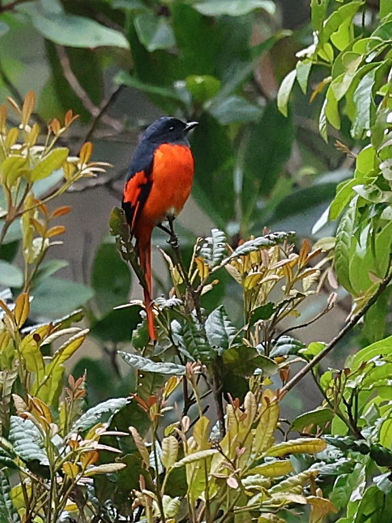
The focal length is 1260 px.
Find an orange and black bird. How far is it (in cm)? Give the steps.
Pixel: (157, 190)
Endpoints: (149, 335), (167, 116)
Span in pixels = √((167 − 149)² + (335 − 116)²) = 220 px
Physical span ≈ 17.1 cm
Depth = focal length × physical span ÷ span in pixels = 1260 × 17.1 ÷ 220 = 97.9 cm
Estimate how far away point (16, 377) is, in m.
0.734
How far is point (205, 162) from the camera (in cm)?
129.4
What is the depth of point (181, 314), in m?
0.707
